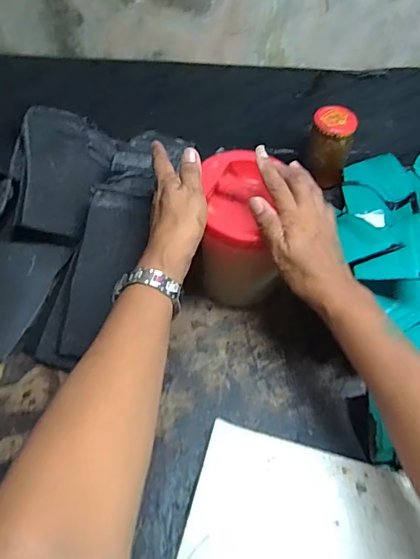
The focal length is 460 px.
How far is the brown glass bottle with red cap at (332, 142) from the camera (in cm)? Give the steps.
Edge pixels: (345, 107), (321, 188)
True span ≈ 12.4 cm
Span in the image = √((345 - 321)² + (188 - 107)²) = 84 px
Depth = focal length · true span / span in the image = 460 · 12.4 / 84 = 67.9 cm
